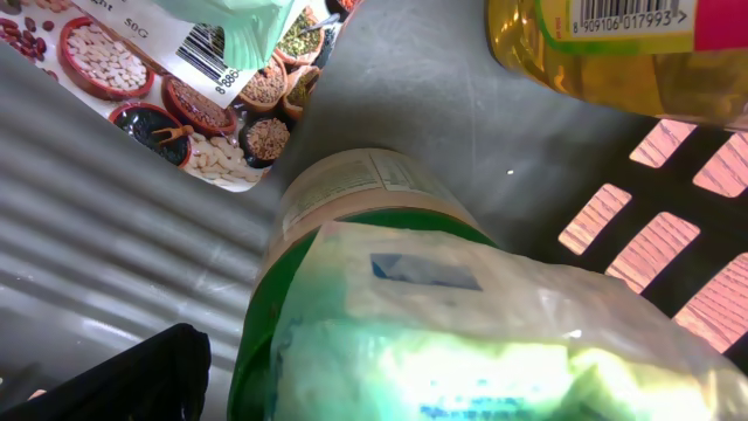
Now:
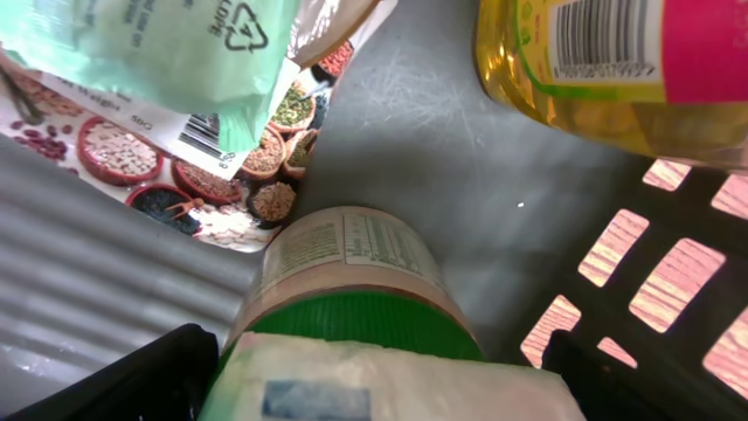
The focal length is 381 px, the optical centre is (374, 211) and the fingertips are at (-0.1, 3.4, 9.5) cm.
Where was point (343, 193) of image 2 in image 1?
[335, 143]
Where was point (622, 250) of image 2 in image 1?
[592, 230]
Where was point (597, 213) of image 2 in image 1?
[581, 187]
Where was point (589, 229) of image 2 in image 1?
[571, 202]
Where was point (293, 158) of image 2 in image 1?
[293, 94]
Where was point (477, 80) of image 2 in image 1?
[486, 42]
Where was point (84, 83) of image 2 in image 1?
out of view
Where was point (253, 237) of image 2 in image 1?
[241, 176]
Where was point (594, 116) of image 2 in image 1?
[606, 77]
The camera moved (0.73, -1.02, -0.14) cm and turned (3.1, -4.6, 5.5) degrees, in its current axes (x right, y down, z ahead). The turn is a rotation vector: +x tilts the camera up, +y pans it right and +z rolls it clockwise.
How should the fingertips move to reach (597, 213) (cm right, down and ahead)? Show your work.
Match in image 1: (581, 187)
Lens distortion: small
Without the rotation = (581, 187) rotated by (-3.1, 4.6, -5.5) degrees = (619, 185)
Parallax in y = 185 - 213 = -28 px
Pixels from centre = 185 - 211 = -26 px
Depth = (focal length * move down - pixels from centre * move ahead) / parallax = (381 * (-1.02) - (-26) * (-0.14)) / (-28) = (-388.62 - 3.64) / (-28) = -392.26 / (-28) = 14.0 cm
Right of the camera = (x - centre x) * depth / focal length = (597 - 374) * 14.0 / 381 = 8.2 cm
Down from the camera = (y - centre y) * depth / focal length = (213 - 211) * 14.0 / 381 = 0.1 cm
From the fingertips = (right, down, depth) - fingertips = (8.2, 0.1, 14.0) - (-0.1, 3.4, 9.5) = (8.3, -3.3, 4.5) cm
Between the fingers? no
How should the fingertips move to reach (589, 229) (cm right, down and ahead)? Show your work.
Match in image 1: (571, 202)
Lens distortion: small
Without the rotation = (571, 202) rotated by (-3.1, 4.6, -5.5) degrees = (610, 201)
Parallax in y = 201 - 229 = -28 px
Pixels from centre = 201 - 211 = -10 px
Depth = (focal length * move down - pixels from centre * move ahead) / parallax = (381 * (-1.02) - (-10) * (-0.14)) / (-28) = (-388.62 - 1.4) / (-28) = -390.02 / (-28) = 13.9 cm
Right of the camera = (x - centre x) * depth / focal length = (589 - 374) * 13.9 / 381 = 7.8 cm
Down from the camera = (y - centre y) * depth / focal length = (229 - 211) * 13.9 / 381 = 0.7 cm
From the fingertips = (right, down, depth) - fingertips = (7.8, 0.7, 13.9) - (-0.1, 3.4, 9.5) = (7.9, -2.7, 4.4) cm
Between the fingers? no
